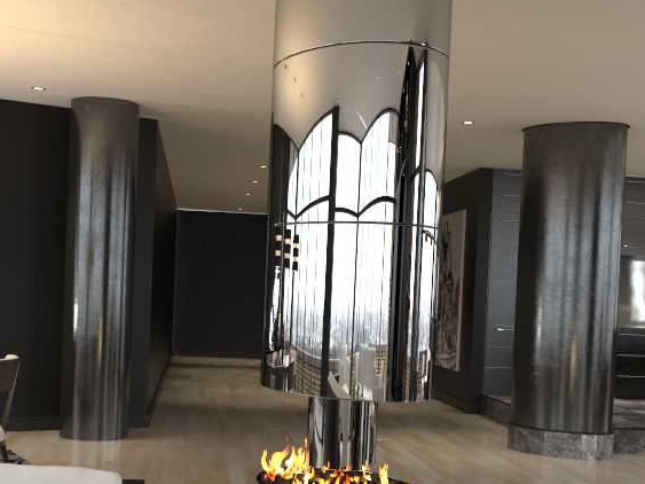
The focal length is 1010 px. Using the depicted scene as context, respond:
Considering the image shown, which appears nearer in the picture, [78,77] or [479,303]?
[78,77]

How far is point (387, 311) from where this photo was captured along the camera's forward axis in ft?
11.0

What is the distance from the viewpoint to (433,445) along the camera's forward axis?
8553mm

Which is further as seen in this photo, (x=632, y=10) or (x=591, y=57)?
(x=591, y=57)

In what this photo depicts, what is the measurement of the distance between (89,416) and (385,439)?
8.39ft

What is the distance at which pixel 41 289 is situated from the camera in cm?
852

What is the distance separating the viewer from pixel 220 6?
5.45 meters

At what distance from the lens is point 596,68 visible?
6.45 metres

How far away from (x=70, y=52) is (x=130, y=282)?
2234 millimetres

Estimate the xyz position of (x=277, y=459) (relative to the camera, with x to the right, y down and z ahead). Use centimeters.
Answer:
(-18, 85, 391)

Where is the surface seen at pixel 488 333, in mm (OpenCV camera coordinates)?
(1845, 1014, 11179)

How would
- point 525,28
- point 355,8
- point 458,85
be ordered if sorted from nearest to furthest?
point 355,8, point 525,28, point 458,85

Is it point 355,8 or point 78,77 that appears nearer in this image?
point 355,8

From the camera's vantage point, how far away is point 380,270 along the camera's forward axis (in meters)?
3.35

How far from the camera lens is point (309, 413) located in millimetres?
3700

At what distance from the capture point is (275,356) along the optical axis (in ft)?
11.8

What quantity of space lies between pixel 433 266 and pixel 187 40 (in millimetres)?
3266

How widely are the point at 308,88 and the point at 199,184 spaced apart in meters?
10.9

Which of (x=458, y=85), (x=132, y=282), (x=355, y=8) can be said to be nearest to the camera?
(x=355, y=8)

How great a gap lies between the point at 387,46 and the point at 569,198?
17.1ft

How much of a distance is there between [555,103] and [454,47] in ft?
5.89

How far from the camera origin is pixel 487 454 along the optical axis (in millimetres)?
8153

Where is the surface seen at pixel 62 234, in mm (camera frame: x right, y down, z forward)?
(-2204, -58, 8620)
